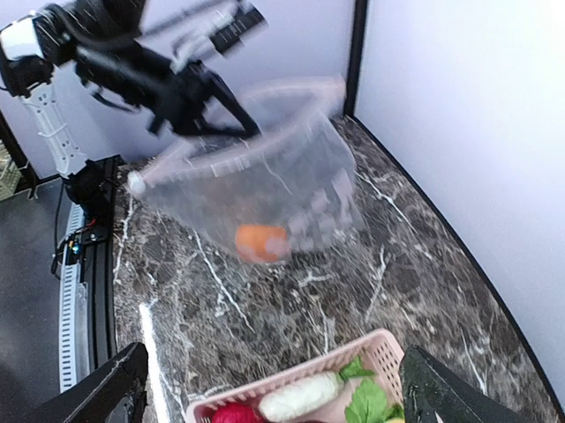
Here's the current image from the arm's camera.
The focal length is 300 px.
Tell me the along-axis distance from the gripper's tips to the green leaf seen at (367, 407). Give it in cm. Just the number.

14.2

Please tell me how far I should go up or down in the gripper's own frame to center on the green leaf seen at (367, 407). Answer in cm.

down by 32.5

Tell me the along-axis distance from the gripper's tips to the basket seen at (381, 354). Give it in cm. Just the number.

20.3

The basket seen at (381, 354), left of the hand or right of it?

right

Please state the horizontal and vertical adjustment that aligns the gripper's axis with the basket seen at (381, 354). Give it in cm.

right by 15.7; down by 27.2

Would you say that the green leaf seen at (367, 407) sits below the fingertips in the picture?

yes

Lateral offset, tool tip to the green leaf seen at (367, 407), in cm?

right by 13.4

